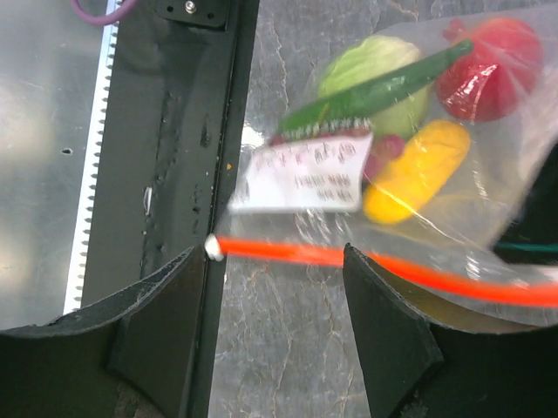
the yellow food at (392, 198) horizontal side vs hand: Right
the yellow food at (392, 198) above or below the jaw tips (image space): Above
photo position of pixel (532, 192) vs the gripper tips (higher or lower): Higher
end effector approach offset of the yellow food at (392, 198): 0.111 meters
